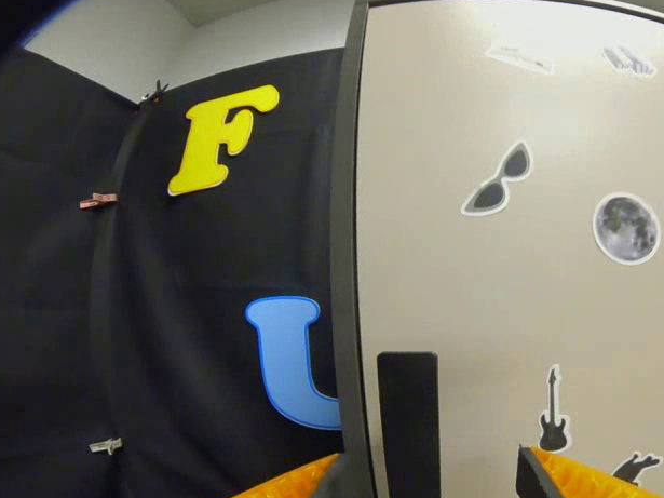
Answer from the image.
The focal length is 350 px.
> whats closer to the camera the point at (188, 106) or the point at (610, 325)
The point at (610, 325).
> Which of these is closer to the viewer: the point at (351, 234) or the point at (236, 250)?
The point at (351, 234).
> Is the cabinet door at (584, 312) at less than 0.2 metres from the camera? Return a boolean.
True
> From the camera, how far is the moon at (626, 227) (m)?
~0.144 metres.
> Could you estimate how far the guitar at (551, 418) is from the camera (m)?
~0.140 metres.
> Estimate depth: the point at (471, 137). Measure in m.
~0.184 metres.
